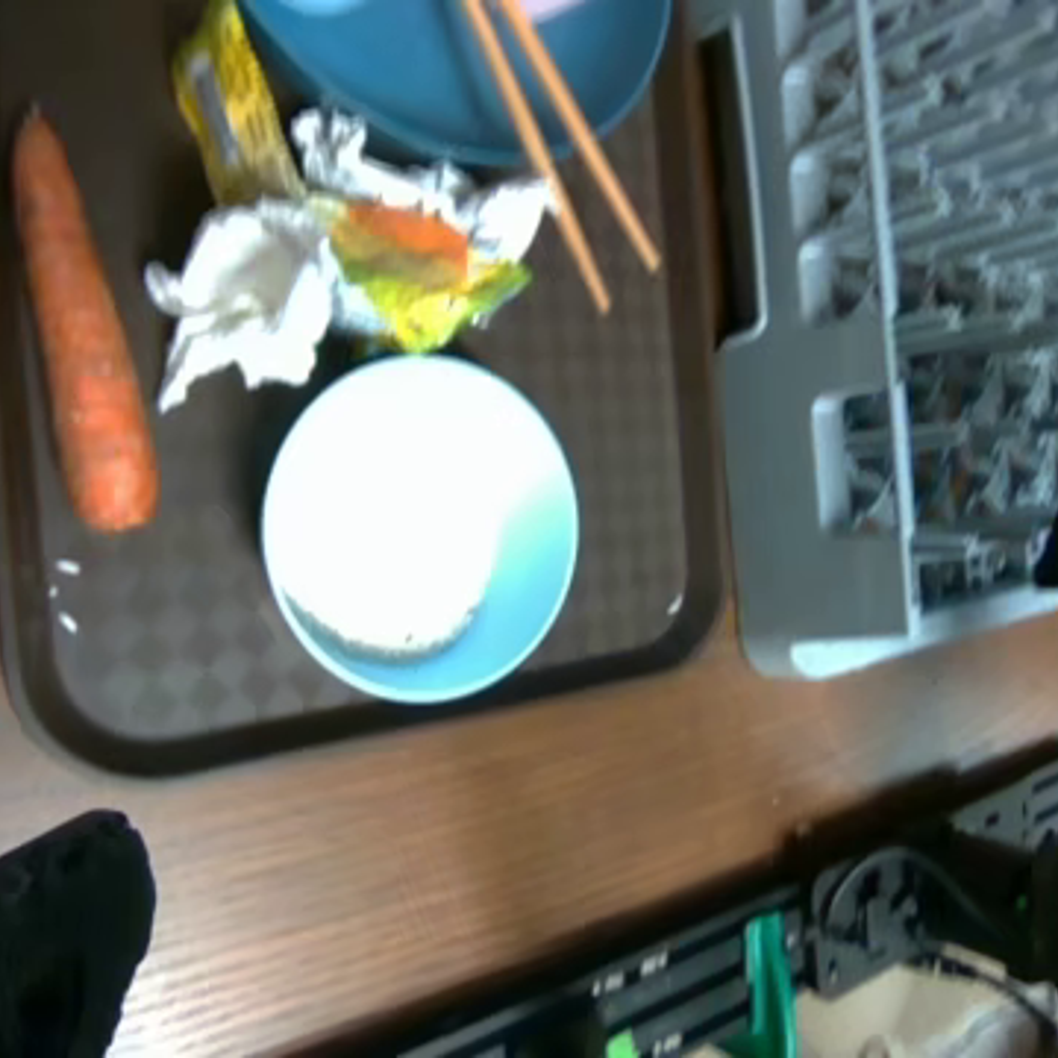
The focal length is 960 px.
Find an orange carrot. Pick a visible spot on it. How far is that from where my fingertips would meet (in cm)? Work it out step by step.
Where the fingertips would meet: at (582, 869), depth ≈ 9.5 cm
Orange carrot: at (98, 412), depth ≈ 29.1 cm
Ahead = object depth - fingertip depth = 29.1 - 9.5 = 19.6 cm
Right of the fingertips ≈ -15.0 cm
Down from the fingertips ≈ -7.0 cm
Straight-line distance = √(ahead² + right² + down²) = √(19.6² + (-15.0)² + (-7.0)²) = 25.7 cm
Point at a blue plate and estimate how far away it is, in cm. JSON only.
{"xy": [380, 57], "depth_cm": 37.2}
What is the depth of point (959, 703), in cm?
59.3
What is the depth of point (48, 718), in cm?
30.1
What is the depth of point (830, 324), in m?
0.425
